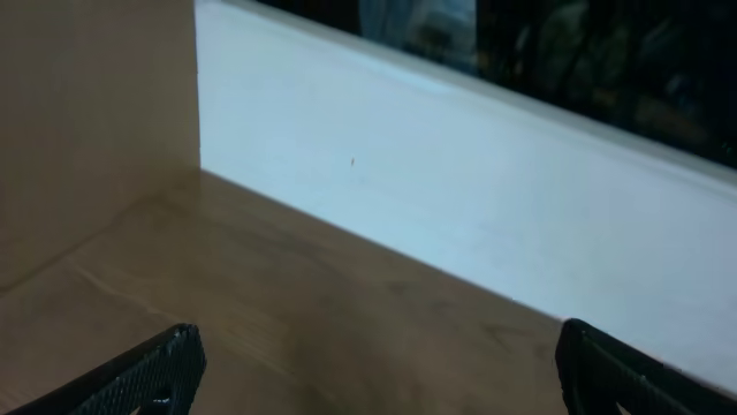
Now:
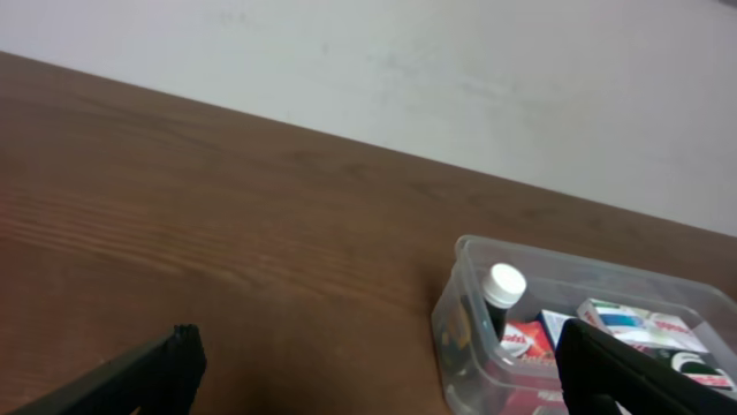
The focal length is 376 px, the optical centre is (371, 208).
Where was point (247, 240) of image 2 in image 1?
[350, 368]
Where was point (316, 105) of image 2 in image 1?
[421, 245]
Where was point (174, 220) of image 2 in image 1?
[307, 343]
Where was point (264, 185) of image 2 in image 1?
[369, 317]
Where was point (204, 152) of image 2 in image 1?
[334, 281]
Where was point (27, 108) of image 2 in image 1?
[235, 234]
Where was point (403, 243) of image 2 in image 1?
[464, 391]
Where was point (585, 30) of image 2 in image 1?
[669, 233]
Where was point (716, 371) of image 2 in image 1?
out of view
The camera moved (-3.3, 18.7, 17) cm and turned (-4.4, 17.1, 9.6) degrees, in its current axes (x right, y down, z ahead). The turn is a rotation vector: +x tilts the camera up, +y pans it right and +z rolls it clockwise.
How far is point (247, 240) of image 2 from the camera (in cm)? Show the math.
In image 1: (350, 368)
Lens distortion: small
Without the rotation = (350, 368) rotated by (4.4, -17.1, -9.6) degrees = (261, 353)
Parallax in y = 353 - 240 = 113 px
Pixels from centre = 353 - 208 = 145 px
Depth = (focal length * move down - pixels from centre * move ahead) / parallax = (376 * 18.7 - 145 * 17) / 113 = (7031.2 - 2465) / 113 = 4566.2 / 113 = 40.4 cm
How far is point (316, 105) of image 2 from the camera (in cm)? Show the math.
In image 1: (421, 245)
Lens distortion: small
Without the rotation = (421, 245) rotated by (4.4, -17.1, -9.6) degrees = (311, 217)
Parallax in y = 217 - 105 = 112 px
Pixels from centre = 217 - 208 = 9 px
Depth = (focal length * move down - pixels from centre * move ahead) / parallax = (376 * 18.7 - 9 * 17) / 112 = (7031.2 - 153) / 112 = 6878.2 / 112 = 61.4 cm
